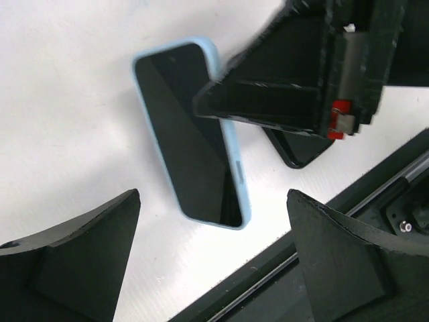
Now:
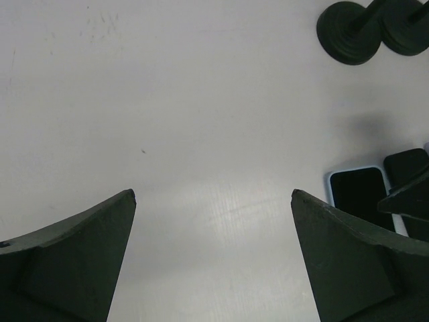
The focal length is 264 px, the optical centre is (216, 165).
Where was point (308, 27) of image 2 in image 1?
out of view
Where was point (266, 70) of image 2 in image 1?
out of view
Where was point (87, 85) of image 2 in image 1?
out of view
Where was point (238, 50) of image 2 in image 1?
out of view
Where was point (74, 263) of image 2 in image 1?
on the gripper
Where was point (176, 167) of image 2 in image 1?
out of view
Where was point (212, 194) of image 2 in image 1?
out of view
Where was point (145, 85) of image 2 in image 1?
out of view
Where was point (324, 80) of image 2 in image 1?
out of view
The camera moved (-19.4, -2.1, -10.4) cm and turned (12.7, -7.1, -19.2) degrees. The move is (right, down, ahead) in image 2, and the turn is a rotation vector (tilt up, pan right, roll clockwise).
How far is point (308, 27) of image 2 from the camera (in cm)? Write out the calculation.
In image 1: out of view, so can't triangulate
Depth by eye ≈ 43.6 cm
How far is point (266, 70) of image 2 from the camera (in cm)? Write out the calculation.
In image 1: out of view, so can't triangulate
Depth by eye ≈ 40.8 cm
